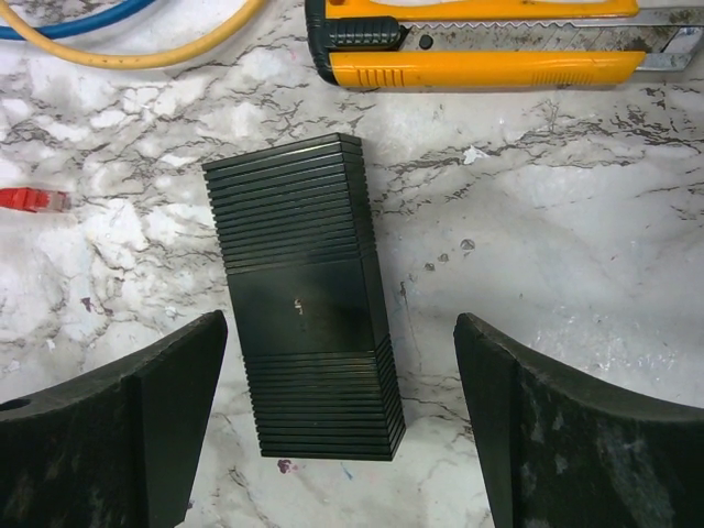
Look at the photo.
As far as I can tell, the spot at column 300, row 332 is 18.8 centimeters from the camera.
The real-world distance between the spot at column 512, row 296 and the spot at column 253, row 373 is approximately 12.1 centimeters.
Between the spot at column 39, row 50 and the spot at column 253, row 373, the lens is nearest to the spot at column 253, row 373.
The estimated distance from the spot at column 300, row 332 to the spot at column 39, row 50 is 21.9 centimeters.
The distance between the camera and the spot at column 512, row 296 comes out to 18.5 centimeters.
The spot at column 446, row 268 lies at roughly 19.1 centimeters from the camera.
